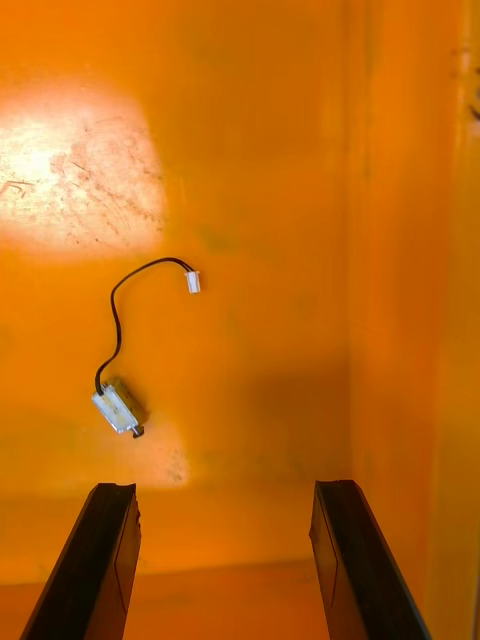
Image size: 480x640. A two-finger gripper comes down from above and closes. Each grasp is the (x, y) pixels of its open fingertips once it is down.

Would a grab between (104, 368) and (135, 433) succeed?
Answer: No

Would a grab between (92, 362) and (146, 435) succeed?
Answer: No

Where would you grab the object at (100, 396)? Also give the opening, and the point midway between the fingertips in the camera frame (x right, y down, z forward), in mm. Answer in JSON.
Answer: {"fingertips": [[90, 419], [152, 382]], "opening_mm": 34, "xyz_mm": [-48, 40, 173]}

